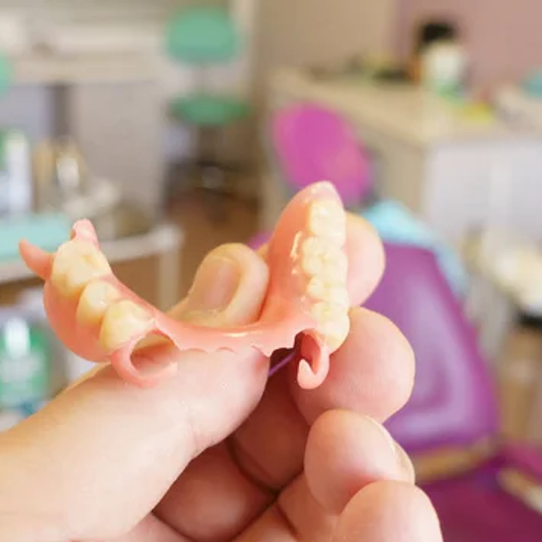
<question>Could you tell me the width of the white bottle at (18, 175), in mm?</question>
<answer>approximately 42 mm</answer>
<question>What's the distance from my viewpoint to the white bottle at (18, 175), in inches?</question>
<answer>approximately 88.5 in</answer>
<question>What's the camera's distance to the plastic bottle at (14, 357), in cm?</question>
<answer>approximately 213.4 cm</answer>
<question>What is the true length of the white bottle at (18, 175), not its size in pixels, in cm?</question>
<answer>approximately 14.0 cm</answer>
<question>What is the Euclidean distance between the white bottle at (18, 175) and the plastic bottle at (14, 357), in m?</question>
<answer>approximately 0.327 m</answer>
